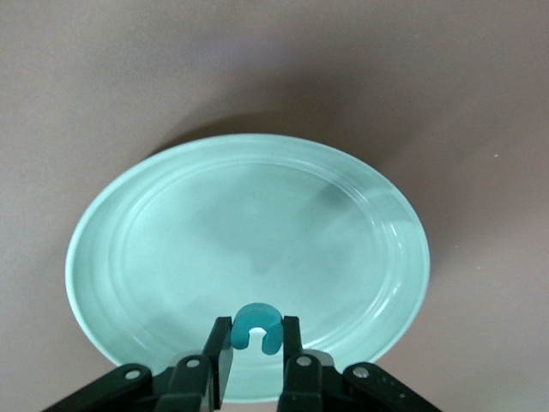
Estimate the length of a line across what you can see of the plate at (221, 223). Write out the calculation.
Real size ≈ 18.2 cm
Edges: (67, 255), (428, 250)
Size in the image = √((428 - 67)² + (255 - 250)²) = 361 px
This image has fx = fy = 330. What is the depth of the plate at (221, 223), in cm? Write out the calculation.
Depth = focal length · real size / size in the image = 330 · 18.2 / 361 = 16.6 cm
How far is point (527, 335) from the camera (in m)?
0.264
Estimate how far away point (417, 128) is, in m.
0.170
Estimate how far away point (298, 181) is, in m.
0.173
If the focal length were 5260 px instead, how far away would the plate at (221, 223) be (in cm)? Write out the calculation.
Depth = focal length · real size / size in the image = 5260 · 18.2 / 361 = 265.2 cm
